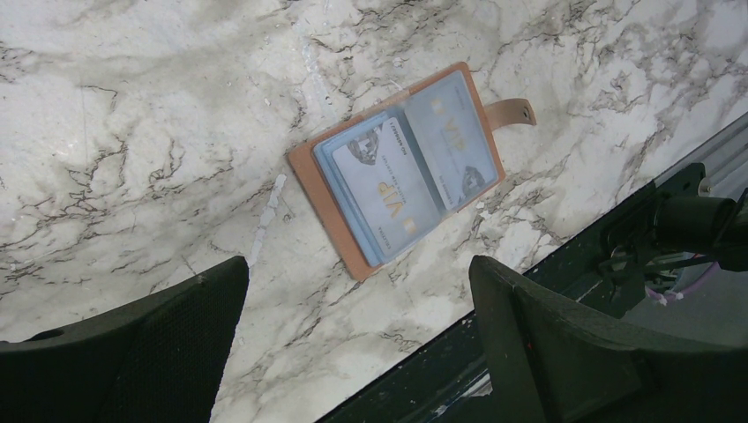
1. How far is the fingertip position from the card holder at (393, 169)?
The card holder at (393, 169) is 13 cm away.
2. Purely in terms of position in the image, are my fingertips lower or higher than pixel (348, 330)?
The fingertips are higher in the image.
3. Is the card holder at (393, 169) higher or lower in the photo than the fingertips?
The card holder at (393, 169) is higher in the photo.
